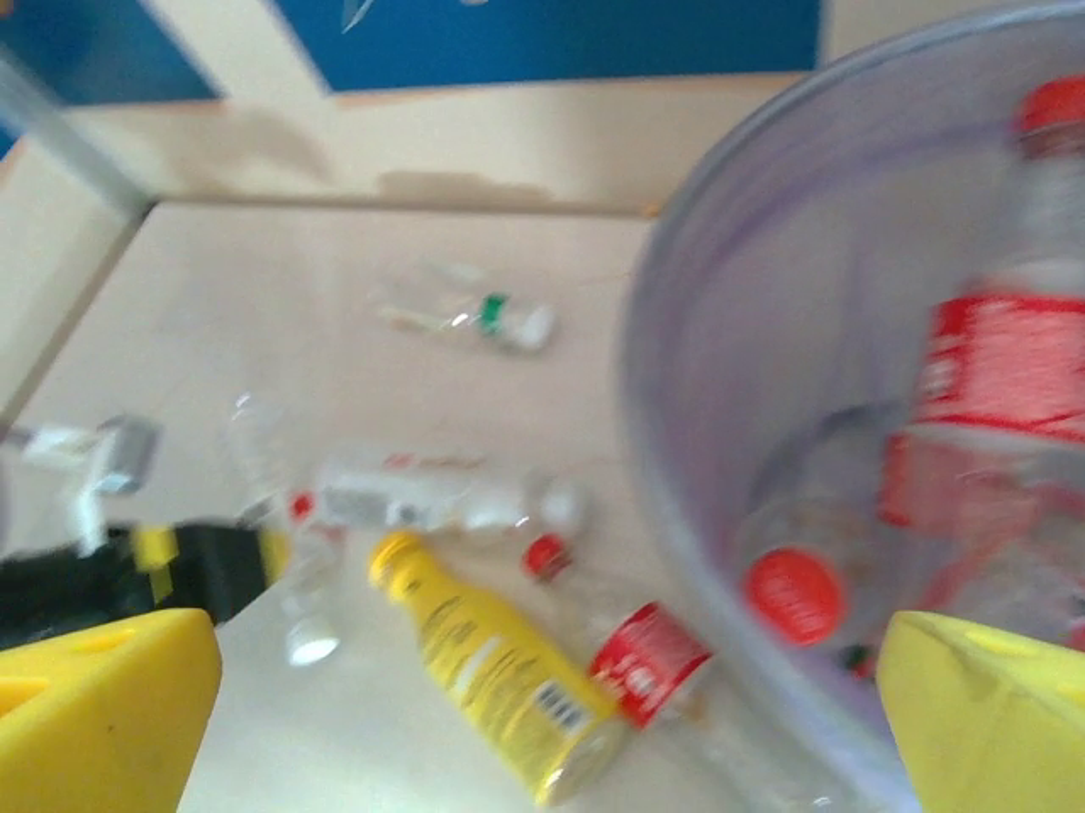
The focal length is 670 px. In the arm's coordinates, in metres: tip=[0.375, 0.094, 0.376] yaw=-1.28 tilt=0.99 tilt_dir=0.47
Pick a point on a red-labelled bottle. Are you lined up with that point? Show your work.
Red-labelled bottle: at (1001, 363)
Going straight down, the gripper lands at: (702, 737)
Gap right in the picture ≈ 0.120 m
Gap up in the picture ≈ 0.102 m
Picture right, in the arm's axes = (cos(yaw), sin(yaw)) = (cos(-1.28), sin(-1.28)) = (0.287, -0.958)
Picture up, in the arm's axes = (-sin(yaw), cos(yaw)) = (0.958, 0.287)
Move = gap right · picture right + gap up · picture up = 0.120 · (0.287, -0.958) + 0.102 · (0.958, 0.287) = (0.132, -0.086) m
New position = tip + move = (0.375, 0.094) + (0.132, -0.086) = (0.507, 0.008) m
Length of the move = √(0.132² + (-0.086)²) = 0.158 m
Lined up (within 0.02 m)? 0.158 ≥ 0.02, so no
